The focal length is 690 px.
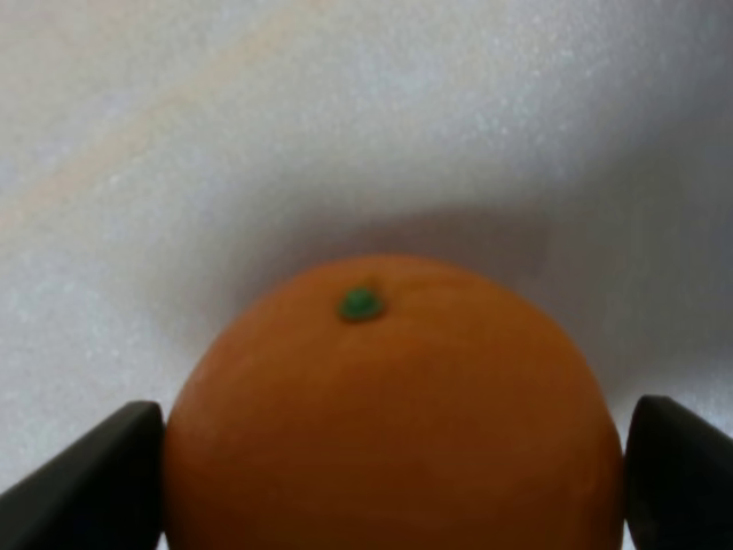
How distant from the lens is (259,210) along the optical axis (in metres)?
0.14

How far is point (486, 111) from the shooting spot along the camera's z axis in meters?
0.13

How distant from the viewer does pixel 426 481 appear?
0.270 ft

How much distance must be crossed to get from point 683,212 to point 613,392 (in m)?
0.04

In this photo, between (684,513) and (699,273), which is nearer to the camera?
(684,513)

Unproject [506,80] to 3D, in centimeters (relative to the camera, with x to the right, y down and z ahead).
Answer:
(2.6, -3.5, 12.9)

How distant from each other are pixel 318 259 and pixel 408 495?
0.07 m

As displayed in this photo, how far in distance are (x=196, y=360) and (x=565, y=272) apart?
0.255 ft

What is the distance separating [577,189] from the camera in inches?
5.32

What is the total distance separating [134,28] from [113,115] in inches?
0.63

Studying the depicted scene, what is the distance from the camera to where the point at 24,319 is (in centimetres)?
14.2

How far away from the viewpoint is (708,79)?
0.423ft

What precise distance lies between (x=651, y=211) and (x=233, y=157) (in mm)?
81

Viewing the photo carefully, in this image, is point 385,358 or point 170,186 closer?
point 385,358

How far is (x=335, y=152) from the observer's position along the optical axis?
13.2cm

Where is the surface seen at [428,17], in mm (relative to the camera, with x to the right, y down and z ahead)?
(11, -45, 125)

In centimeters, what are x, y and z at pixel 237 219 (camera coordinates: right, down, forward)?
(-2.5, -1.0, 13.6)

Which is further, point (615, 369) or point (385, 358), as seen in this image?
point (615, 369)

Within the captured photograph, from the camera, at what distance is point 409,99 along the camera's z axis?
0.425 feet

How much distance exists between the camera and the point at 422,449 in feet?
0.27

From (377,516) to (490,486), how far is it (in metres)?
0.01
